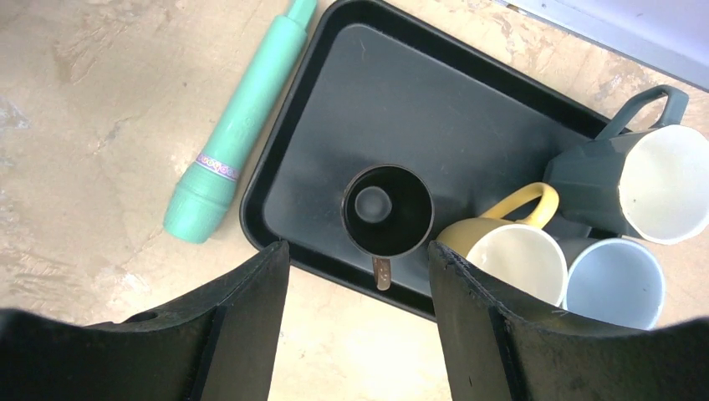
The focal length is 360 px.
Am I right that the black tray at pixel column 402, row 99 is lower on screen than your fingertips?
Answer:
No.
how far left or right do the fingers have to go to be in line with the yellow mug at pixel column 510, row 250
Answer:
The left/right gap between the gripper fingers and the yellow mug at pixel column 510, row 250 measures 13.1 cm right.
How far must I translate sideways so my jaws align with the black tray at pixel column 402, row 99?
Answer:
Laterally, the black tray at pixel column 402, row 99 lies away from the gripper tips by 4.1 cm right.
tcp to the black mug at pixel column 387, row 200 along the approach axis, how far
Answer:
Along the gripper's pointing direction, the black mug at pixel column 387, row 200 lies ahead of the fingertips by 15.5 cm.
